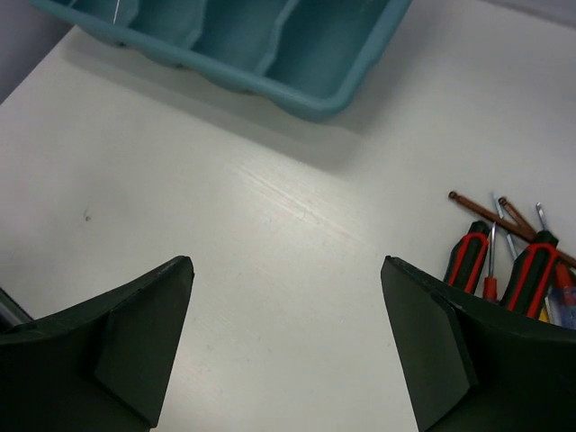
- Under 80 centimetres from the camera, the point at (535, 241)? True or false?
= True.
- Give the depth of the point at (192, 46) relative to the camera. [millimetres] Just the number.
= 485
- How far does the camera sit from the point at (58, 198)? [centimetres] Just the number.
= 49.8
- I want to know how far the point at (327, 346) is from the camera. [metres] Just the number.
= 0.379
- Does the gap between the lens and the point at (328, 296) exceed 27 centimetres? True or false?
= True.
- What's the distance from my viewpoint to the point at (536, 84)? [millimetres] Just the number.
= 442
